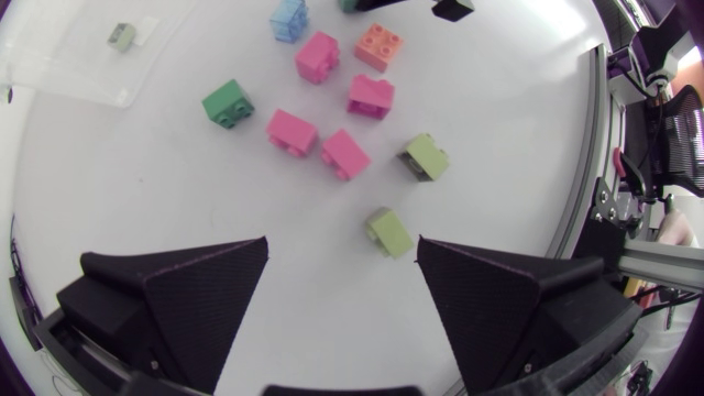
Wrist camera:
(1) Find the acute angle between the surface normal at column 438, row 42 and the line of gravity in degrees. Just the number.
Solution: 0
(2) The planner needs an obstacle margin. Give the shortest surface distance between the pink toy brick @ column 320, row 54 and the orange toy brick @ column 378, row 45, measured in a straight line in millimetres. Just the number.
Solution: 16
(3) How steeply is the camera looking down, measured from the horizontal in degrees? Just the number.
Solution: 85
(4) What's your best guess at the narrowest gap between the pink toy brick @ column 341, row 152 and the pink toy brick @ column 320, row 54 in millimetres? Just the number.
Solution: 50
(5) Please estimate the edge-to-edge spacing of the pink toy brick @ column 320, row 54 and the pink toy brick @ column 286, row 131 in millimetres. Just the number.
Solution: 37
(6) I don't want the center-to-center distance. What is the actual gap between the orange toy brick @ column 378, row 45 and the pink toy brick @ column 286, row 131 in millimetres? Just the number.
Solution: 77
